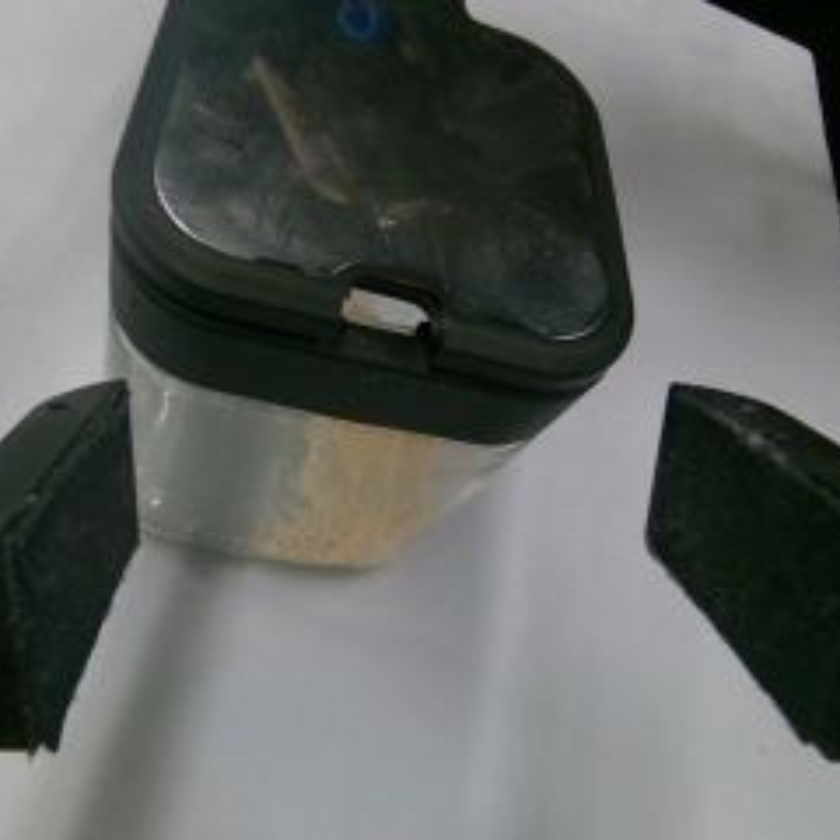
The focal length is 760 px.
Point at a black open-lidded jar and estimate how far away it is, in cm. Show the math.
Position in the image: (372, 271)
Endpoints: (113, 281), (624, 281)
Size in pixels = 624 - 113 = 511 px
Physical size ≈ 7.3 cm
Depth = focal length * physical size / size in pixels = 760 * 7.3 / 511 = 10.9 cm
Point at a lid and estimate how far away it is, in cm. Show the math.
Position in the image: (362, 152)
Endpoints: (135, 117), (616, 227)
Size in pixels = sqrt((616 - 135)^2 + (227 - 117)^2) = 493 px
Physical size ≈ 7.3 cm
Depth = focal length * physical size / size in pixels = 760 * 7.3 / 493 = 11.3 cm
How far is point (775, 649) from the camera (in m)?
0.081
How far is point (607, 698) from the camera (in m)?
0.174
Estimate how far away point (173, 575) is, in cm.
16.0
